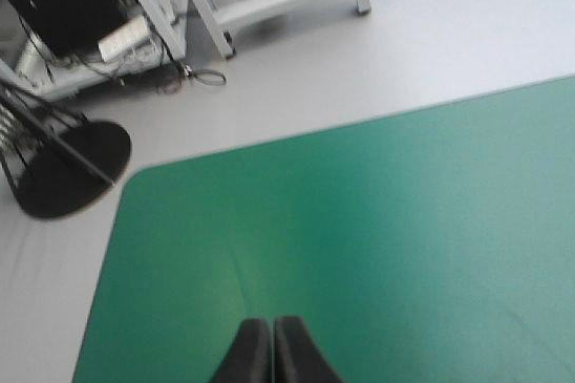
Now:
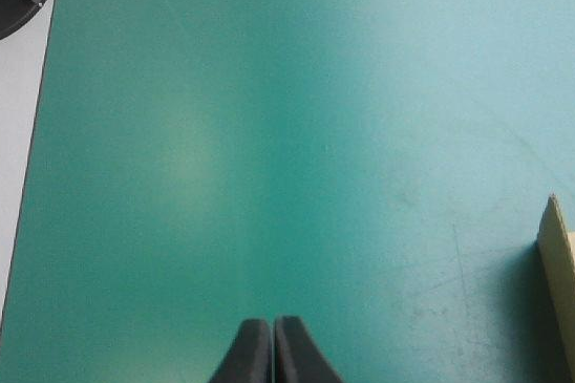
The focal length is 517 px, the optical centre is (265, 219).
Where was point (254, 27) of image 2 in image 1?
[280, 216]
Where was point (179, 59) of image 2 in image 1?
[219, 242]
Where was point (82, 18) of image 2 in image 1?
[144, 210]
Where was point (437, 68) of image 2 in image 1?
[433, 249]
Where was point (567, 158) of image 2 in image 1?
[555, 330]
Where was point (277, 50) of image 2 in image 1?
[298, 234]
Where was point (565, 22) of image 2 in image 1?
[540, 209]
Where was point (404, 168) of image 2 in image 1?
[409, 338]
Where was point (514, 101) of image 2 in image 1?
[502, 277]
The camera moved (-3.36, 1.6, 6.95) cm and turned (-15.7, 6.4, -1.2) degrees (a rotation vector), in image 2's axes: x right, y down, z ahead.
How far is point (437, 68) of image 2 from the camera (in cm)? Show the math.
Match in image 1: (433, 249)
Lens distortion: small
With the camera's turn undone = (433, 249) rotated by (15.7, -6.4, 1.2) degrees = (374, 110)
Parallax in x = 374 − 437 = -63 px
Pixels from centre = 374 − 265 = 109 px
Depth = (focal length × move right − pixels from centre × move ahead) / parallax = (517 × (-3.36) − 109 × 6.95) / (-63) = (-1737.12 − 757.55) / (-63) = -2494.67 / (-63) = 39.6 cm
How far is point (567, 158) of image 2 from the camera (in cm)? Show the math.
Match in image 1: (555, 330)
Lens distortion: small
With the camera's turn undone = (555, 330) rotated by (15.7, -6.4, 1.2) degrees = (477, 190)
Parallax in x = 477 − 567 = -90 px
Pixels from centre = 477 − 265 = 212 px
Depth = (focal length × move right − pixels from centre × move ahead) / parallax = (517 × (-3.36) − 212 × 6.95) / (-90) = (-1737.12 − 1473.4) / (-90) = -3210.52 / (-90) = 35.7 cm
